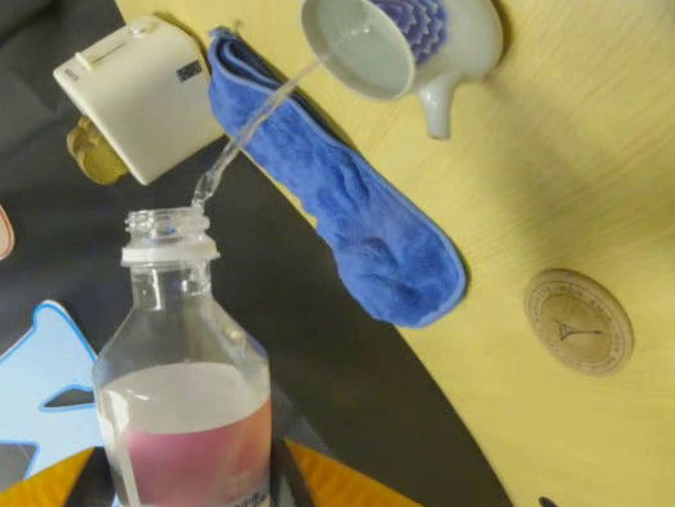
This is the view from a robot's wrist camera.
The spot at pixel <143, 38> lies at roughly 33.8cm from the camera.
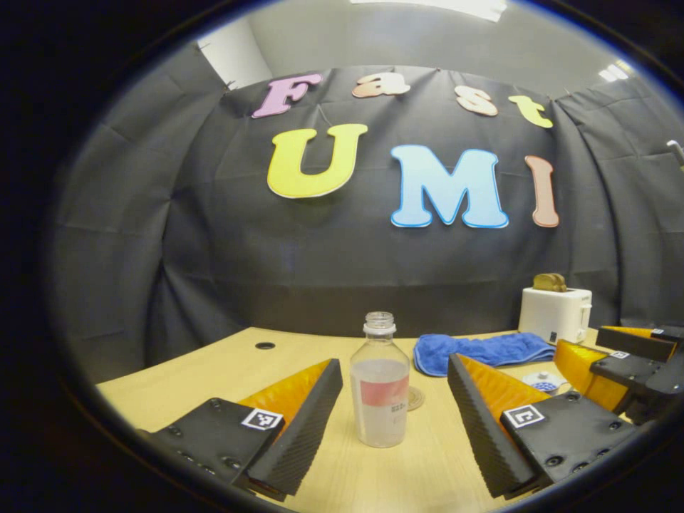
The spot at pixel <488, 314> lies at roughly 55.6cm from the camera.
